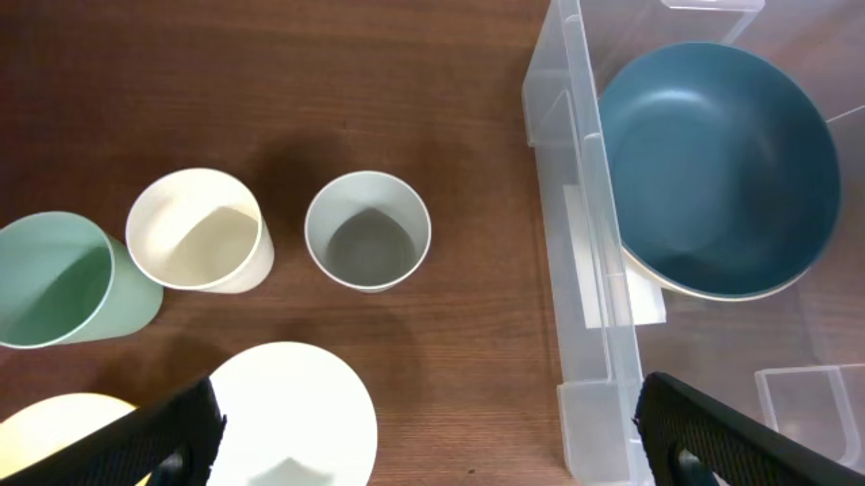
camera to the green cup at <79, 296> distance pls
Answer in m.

I'd estimate 0.310 m.

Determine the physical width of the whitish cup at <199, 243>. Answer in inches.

Something like 3.2 in.

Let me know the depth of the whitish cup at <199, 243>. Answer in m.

0.326 m, roughly.

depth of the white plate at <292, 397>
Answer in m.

About 0.310 m from the camera.

